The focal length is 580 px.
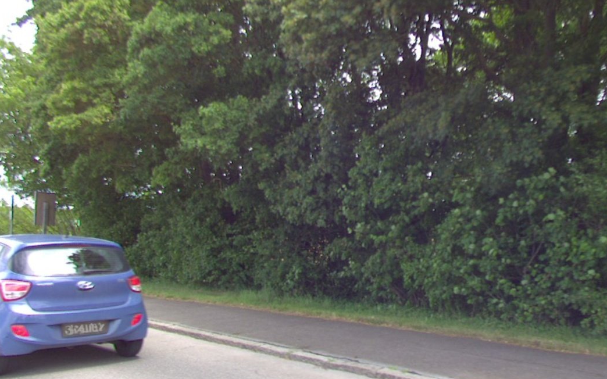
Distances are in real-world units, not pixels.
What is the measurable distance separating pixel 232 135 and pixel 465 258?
5297mm

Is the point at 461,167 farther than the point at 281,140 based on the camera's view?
No

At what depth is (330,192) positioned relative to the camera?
11571 mm

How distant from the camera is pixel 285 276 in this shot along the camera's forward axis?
14.2m

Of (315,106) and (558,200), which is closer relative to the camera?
(558,200)

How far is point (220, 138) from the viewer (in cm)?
1202

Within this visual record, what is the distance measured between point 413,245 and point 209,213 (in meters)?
6.99

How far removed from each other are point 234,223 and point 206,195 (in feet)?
4.88

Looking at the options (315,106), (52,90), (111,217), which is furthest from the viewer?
(111,217)

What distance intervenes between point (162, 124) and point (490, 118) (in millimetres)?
8228

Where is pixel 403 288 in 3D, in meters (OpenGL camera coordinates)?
(2.05, -1.96, -11.61)

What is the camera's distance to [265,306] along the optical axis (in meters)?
11.5

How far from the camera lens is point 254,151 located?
49.6ft

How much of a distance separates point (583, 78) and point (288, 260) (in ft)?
32.6

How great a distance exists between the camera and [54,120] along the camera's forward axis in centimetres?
1518

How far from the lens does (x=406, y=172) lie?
410 inches

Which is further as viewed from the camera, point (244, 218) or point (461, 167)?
point (244, 218)

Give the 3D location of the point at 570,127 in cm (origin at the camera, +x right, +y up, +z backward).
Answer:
(388, 89, -810)

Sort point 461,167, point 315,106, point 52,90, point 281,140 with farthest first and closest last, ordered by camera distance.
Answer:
point 52,90 → point 281,140 → point 315,106 → point 461,167

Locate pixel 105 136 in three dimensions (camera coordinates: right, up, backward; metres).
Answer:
(-4.85, 1.27, -15.15)

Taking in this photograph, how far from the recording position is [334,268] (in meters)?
14.5

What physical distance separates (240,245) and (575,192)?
977 cm

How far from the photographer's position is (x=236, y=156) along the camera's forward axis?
1199 centimetres
